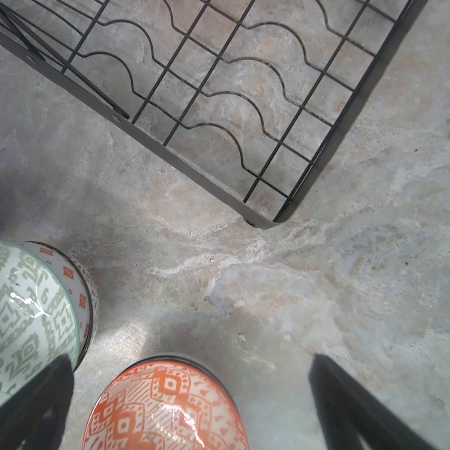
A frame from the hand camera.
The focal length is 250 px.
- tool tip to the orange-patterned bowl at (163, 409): 8.9 cm.
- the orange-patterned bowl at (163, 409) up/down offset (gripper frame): Down: 8.2 cm.
